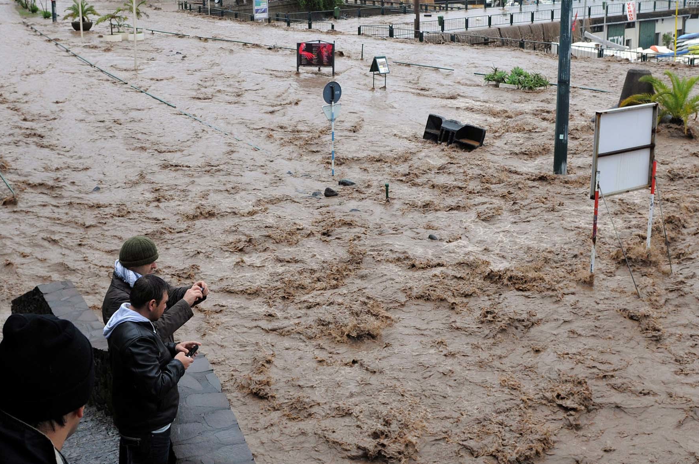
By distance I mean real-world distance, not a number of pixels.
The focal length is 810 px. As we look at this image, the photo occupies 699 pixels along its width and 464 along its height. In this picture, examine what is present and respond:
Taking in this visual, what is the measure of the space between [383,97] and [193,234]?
10.8 m

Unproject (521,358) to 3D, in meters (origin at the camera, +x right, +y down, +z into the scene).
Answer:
(1.68, 1.22, 7.90)

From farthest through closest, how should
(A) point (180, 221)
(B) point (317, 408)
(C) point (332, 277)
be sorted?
(A) point (180, 221) → (C) point (332, 277) → (B) point (317, 408)

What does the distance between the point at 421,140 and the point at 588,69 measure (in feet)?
39.1

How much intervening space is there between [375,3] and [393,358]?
166 feet

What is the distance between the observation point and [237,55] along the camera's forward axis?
28775mm

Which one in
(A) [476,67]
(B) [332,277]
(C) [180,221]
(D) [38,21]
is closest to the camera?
(B) [332,277]

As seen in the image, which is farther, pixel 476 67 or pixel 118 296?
pixel 476 67

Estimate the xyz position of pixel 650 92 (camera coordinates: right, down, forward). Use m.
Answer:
(6.56, -3.01, 17.10)

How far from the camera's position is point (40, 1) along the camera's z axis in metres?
50.0

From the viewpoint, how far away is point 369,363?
26.1ft

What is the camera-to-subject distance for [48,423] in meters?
2.60

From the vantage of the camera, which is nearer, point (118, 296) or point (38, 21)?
point (118, 296)

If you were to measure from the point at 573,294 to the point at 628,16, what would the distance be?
37241 mm

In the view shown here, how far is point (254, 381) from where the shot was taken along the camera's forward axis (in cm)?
753

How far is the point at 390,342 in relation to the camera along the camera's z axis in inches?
329

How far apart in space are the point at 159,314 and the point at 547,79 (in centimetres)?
2071

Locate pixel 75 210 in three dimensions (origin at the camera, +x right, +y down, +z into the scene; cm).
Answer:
(-426, -35, 1288)

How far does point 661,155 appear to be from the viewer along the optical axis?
49.8 ft

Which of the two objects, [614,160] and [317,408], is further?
[614,160]

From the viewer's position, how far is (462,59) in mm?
28566

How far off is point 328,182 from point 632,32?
37949 millimetres

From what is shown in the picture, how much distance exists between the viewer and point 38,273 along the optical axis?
1043 centimetres
